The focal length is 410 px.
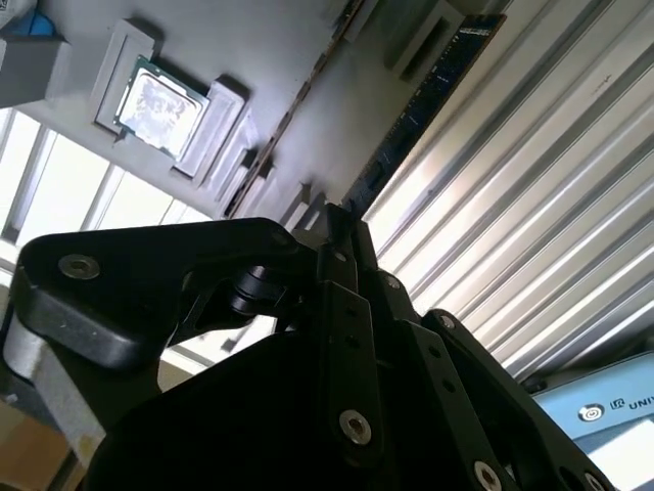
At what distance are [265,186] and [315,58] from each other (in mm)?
72

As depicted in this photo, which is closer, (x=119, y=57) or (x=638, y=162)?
(x=119, y=57)

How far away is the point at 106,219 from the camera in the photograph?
0.813 ft

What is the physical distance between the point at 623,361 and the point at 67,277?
32.9cm

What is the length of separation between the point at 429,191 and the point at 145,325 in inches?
7.82

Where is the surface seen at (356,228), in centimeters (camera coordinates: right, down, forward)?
(1.1, -0.6, 14.6)

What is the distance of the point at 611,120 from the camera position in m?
0.219

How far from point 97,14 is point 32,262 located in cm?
17.4

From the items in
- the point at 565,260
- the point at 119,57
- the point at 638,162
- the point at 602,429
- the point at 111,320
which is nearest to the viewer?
the point at 111,320

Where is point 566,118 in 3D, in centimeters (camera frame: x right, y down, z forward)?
(13.1, -6.9, 21.8)

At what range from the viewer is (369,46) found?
195mm

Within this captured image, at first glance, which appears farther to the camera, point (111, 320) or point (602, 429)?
point (602, 429)

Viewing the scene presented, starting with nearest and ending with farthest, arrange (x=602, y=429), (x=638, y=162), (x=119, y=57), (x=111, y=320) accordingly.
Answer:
1. (x=111, y=320)
2. (x=119, y=57)
3. (x=638, y=162)
4. (x=602, y=429)

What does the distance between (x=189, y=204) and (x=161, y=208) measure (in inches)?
0.84

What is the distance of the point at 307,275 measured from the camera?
109 mm

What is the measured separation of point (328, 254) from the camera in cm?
11.5

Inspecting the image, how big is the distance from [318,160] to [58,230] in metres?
0.171

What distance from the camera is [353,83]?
203mm

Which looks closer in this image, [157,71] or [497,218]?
[157,71]

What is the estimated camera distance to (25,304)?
2.60 inches

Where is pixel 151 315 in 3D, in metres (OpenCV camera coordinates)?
(-0.031, 0.013, 0.071)

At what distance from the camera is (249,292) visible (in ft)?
0.345

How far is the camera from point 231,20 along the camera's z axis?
19.0 cm
